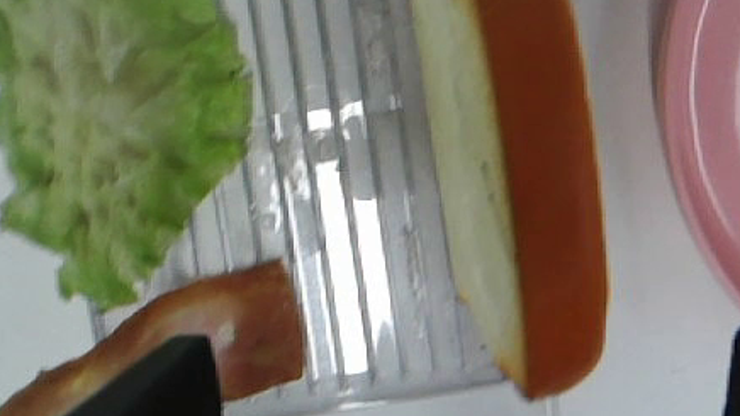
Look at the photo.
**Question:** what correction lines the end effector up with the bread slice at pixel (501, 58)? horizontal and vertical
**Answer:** You'd go 7 mm right and 37 mm up.

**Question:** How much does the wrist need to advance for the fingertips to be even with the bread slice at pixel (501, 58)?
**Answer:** Roughly 51 mm ahead of the tips.

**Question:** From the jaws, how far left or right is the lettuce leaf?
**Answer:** 106 mm left, more or less.

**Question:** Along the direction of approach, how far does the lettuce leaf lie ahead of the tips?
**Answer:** Still 151 mm.

